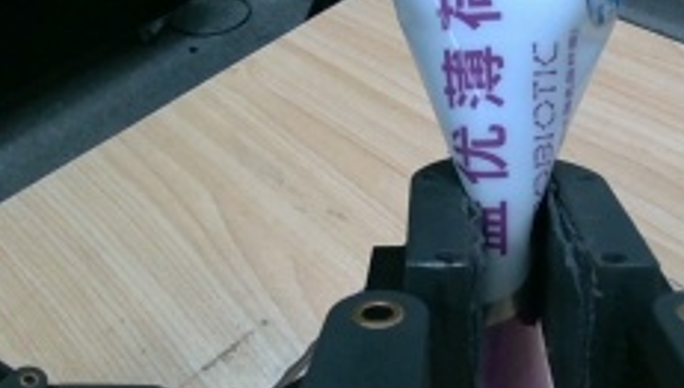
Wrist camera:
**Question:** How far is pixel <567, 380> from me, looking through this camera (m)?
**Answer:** 0.080 m

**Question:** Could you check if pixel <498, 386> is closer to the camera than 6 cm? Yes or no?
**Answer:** no

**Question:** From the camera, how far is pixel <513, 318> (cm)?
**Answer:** 9.1 cm

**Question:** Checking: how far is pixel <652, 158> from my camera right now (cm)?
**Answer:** 28.2 cm

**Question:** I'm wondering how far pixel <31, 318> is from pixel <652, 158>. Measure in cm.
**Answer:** 27.5 cm

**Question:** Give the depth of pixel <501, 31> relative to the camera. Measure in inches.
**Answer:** 3.0 in

